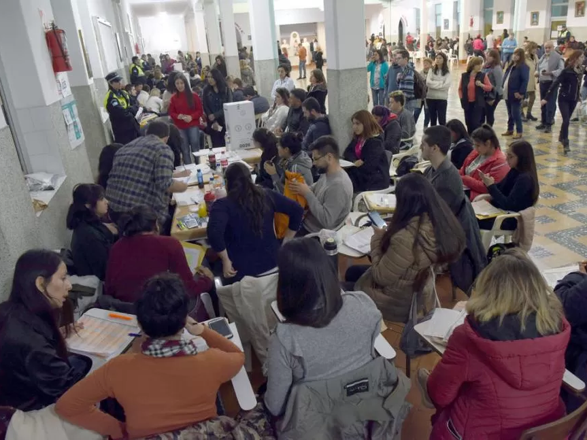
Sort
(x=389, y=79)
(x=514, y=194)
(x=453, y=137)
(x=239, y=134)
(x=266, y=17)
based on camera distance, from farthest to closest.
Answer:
(x=266, y=17) > (x=389, y=79) > (x=239, y=134) > (x=453, y=137) > (x=514, y=194)

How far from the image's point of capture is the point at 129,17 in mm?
20877

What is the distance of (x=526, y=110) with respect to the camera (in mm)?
10379

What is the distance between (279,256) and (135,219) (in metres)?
1.19

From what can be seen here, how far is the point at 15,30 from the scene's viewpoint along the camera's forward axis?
3865 millimetres

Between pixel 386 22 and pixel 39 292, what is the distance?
96.7 feet

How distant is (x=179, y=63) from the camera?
1967 centimetres

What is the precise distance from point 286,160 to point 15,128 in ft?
7.82

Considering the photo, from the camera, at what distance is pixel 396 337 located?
3.37 m

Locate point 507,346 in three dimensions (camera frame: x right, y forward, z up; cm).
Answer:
(78, 165, -46)

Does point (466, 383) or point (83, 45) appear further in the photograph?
point (83, 45)

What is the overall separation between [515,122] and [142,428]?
841 centimetres

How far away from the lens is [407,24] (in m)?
26.7

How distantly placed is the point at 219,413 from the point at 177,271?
86cm

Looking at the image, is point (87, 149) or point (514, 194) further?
point (87, 149)

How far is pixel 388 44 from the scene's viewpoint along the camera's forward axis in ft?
73.7

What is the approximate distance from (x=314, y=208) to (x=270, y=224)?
2.15ft

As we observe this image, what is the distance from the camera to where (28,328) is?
6.55ft

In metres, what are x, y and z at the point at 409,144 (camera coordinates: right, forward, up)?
(1.59, 6.27, 1.04)

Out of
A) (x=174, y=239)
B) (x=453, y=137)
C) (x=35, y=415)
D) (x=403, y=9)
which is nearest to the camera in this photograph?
(x=35, y=415)

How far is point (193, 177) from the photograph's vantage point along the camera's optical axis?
192 inches

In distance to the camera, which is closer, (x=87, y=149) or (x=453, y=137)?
(x=453, y=137)

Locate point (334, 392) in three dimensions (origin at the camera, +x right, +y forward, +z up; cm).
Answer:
(16, 180, -67)
